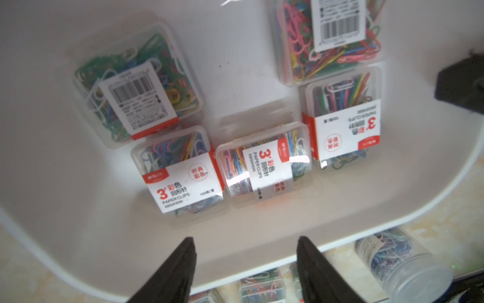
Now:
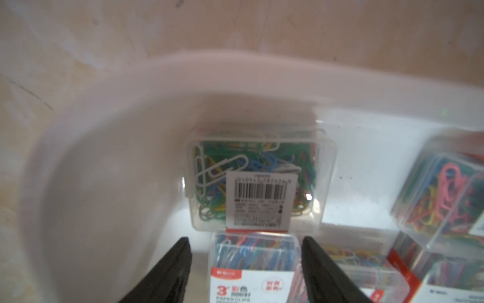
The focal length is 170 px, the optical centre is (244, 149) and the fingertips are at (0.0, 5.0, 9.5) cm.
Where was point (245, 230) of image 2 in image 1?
[146, 130]
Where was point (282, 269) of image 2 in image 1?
[196, 153]
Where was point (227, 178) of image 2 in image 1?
[101, 89]
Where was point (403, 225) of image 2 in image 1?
[293, 83]
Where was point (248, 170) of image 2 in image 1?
[117, 76]
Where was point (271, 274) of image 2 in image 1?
[190, 161]
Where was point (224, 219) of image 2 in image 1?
[124, 127]
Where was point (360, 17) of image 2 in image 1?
out of view
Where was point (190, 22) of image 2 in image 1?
out of view
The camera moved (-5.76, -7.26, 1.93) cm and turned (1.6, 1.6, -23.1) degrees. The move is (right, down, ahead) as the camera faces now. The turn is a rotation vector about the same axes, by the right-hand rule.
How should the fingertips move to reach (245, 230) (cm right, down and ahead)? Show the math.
Match in image 1: (146, 130)
Lens distortion: small
Corrected for the turn = (146, 130) rotated by (-1.6, -1.6, 23.1) degrees = (155, 96)
Shift in y = 96 - 230 = -134 px
Pixels from centre = 96 - 149 = -53 px
Depth = (focal length * move down - pixels from centre * move ahead) / shift = (170 * (-7.26) - (-53) * 1.93) / (-134) = (-1234.2 - (-102.29)) / (-134) = -1131.91 / (-134) = 8.4 cm
Right of the camera: about 0.1 cm
Down from the camera: about 3.7 cm
Offset = (right, down, depth) - fingertips = (0.1, 3.7, 8.4) - (0.0, 5.0, 9.5) = (0.1, -1.3, -1.1) cm
Would closing now pinch that exact spot? maybe
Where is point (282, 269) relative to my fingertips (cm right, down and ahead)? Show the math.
Match in image 1: (196, 153)
Lens distortion: small
Corrected for the turn = (196, 153) rotated by (-1.6, -1.6, 23.1) degrees = (192, 137)
Shift in y = 137 - 269 = -132 px
Pixels from centre = 137 - 149 = -12 px
Depth = (focal length * move down - pixels from centre * move ahead) / shift = (170 * (-7.26) - (-12) * 1.93) / (-132) = (-1234.2 - (-23.16)) / (-132) = -1211.04 / (-132) = 9.2 cm
Right of the camera: about 2.0 cm
Down from the camera: about 6.0 cm
Offset = (right, down, depth) - fingertips = (2.0, 6.0, 9.2) - (0.0, 5.0, 9.5) = (2.0, 1.0, -0.3) cm
Would closing now pinch that exact spot? maybe
